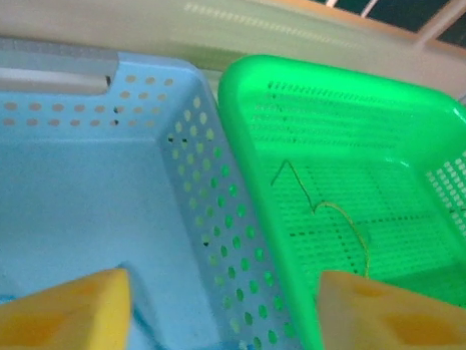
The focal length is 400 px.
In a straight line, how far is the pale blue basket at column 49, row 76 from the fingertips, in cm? About 20.4 centimeters straight-line.
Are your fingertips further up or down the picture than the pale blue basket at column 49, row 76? In the picture, the fingertips appear further down.
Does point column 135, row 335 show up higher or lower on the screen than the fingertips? Point column 135, row 335 is lower in the photo.
